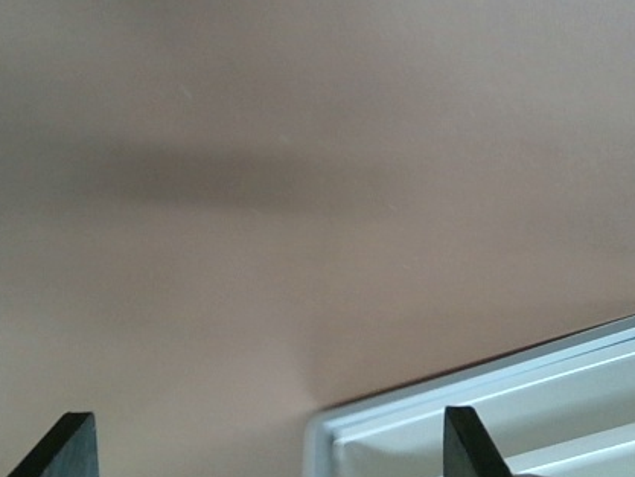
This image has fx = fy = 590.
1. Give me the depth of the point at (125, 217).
Estimated at 377 mm.
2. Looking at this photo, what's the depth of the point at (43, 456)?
I'd estimate 129 mm.
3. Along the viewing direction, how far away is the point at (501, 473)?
120 mm or so.
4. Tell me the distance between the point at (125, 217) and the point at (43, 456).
Best guess: 263 mm.
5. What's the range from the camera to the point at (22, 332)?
Depth: 428 mm.
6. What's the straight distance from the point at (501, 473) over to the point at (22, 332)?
Looks like 397 mm.
